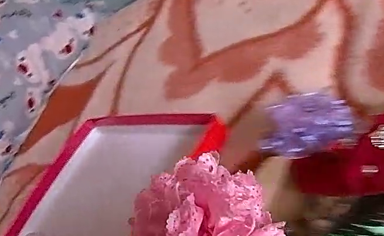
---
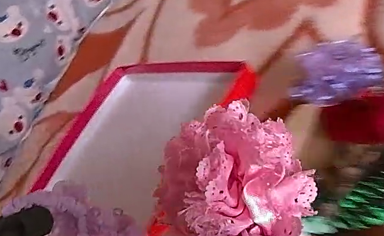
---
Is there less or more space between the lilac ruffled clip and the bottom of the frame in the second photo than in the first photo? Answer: more
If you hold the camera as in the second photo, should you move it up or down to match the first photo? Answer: up
